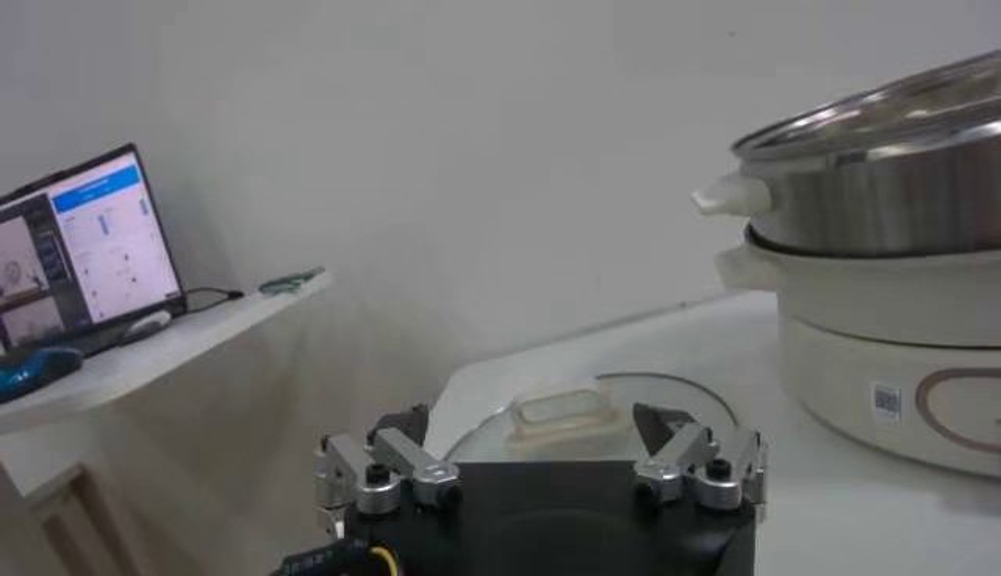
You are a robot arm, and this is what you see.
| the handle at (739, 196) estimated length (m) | 0.057 |
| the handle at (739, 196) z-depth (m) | 0.360 |
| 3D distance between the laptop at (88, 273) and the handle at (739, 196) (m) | 0.893 |
